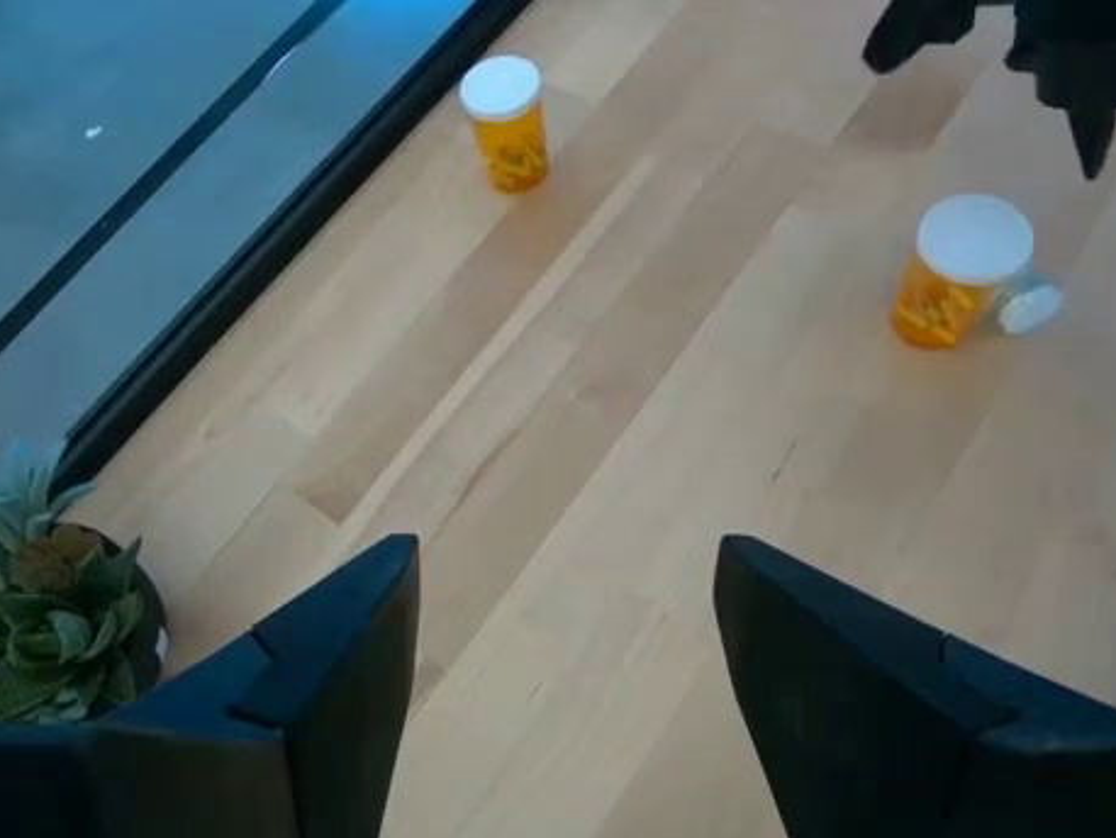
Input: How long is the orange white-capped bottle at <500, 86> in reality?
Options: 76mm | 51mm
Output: 76mm
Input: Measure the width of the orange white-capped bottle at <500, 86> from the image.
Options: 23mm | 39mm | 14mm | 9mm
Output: 39mm
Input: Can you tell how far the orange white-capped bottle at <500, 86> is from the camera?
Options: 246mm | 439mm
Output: 439mm
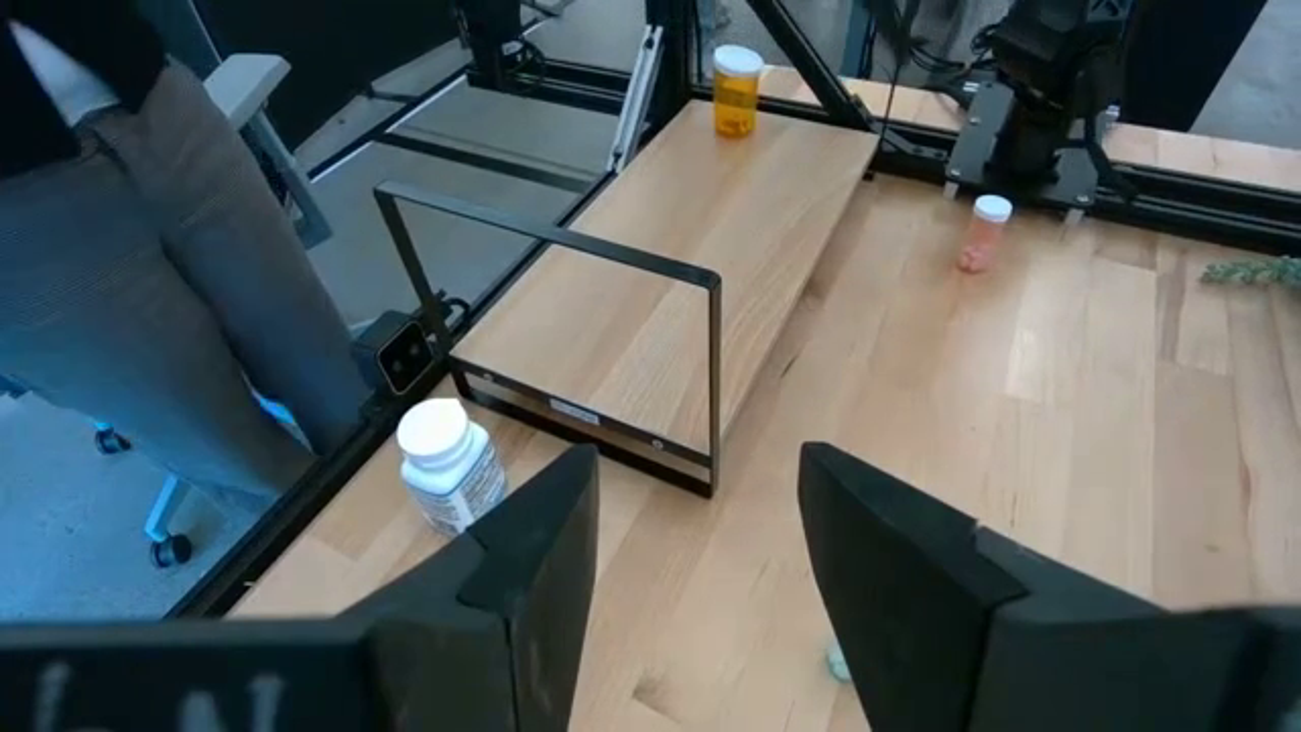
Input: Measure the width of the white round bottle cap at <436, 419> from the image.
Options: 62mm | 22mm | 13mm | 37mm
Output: 37mm
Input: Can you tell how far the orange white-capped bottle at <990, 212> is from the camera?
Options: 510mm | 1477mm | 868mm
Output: 510mm
